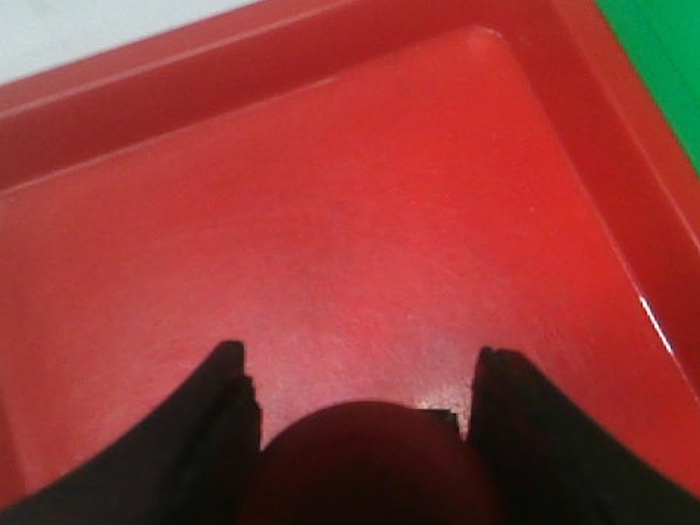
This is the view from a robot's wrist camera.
In the comparison between the red button at pixel 365,511 and pixel 333,156, the closer to the camera is the red button at pixel 365,511.
The range from the camera to pixel 469,305 is 254 millimetres.
Looking through the camera, pixel 230,436 is about 104 millimetres away.
Pixel 265,288 is at a depth of 256 millimetres.
The z-distance from the camera to pixel 603,465 is 83 millimetres.
Pixel 122,66 is at a depth of 250 millimetres.
Along the camera's viewing axis, pixel 341,81 is 281 millimetres out.
